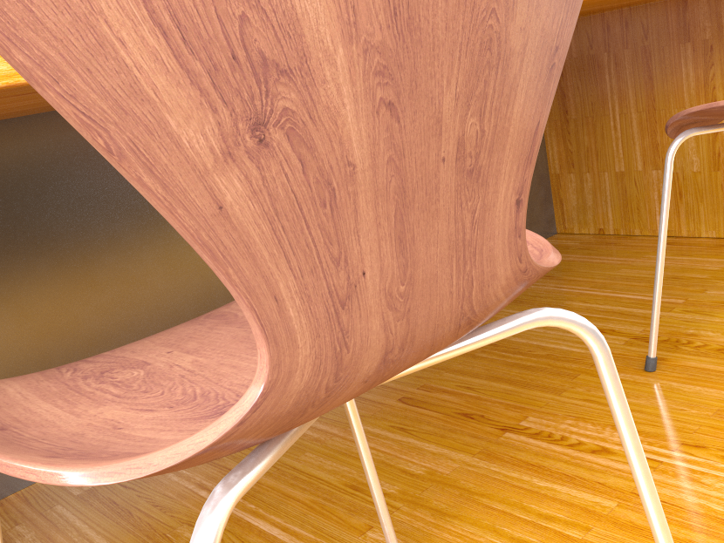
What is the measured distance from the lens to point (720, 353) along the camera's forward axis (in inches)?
47.5

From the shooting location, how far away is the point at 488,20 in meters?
0.37

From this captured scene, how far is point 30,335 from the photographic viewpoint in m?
1.23

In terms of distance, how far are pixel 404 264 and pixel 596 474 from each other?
2.26 feet

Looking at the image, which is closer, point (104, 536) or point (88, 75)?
point (88, 75)

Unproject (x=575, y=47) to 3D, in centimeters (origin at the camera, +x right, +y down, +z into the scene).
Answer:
(53, -56, 193)

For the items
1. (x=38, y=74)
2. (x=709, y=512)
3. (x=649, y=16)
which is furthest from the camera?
(x=649, y=16)

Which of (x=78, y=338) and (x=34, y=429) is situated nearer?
(x=34, y=429)

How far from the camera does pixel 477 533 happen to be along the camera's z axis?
0.88m

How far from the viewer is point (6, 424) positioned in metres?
0.41

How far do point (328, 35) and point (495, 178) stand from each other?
14 cm

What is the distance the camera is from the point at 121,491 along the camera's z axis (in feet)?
3.80

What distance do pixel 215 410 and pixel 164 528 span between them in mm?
694

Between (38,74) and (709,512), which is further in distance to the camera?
(709,512)

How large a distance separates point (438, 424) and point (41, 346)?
0.64 m

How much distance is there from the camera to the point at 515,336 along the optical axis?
1446 mm

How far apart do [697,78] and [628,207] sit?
36 cm

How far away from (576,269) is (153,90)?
1.62 metres

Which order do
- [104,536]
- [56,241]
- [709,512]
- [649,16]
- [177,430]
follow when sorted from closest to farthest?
[177,430] → [709,512] → [104,536] → [56,241] → [649,16]

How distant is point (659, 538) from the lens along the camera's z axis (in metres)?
0.53

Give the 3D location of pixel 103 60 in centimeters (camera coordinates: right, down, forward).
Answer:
(-8, -7, 25)

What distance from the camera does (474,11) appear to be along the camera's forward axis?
1.17ft

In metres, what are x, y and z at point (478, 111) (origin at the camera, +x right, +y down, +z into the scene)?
(0.06, -0.08, 0.38)
